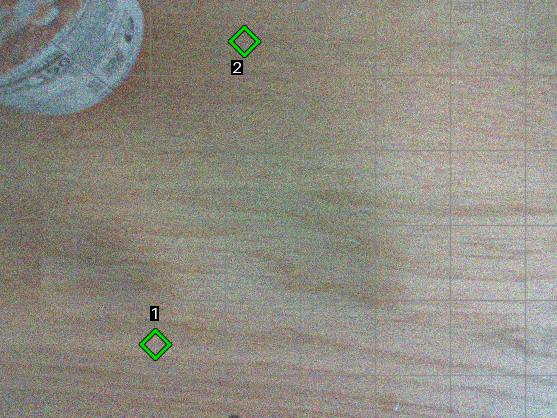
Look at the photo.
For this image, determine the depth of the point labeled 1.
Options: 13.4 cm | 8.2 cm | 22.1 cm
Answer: 22.1 cm
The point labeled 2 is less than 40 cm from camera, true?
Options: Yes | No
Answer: Yes
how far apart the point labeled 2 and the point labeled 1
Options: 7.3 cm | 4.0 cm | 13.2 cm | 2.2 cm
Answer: 13.2 cm
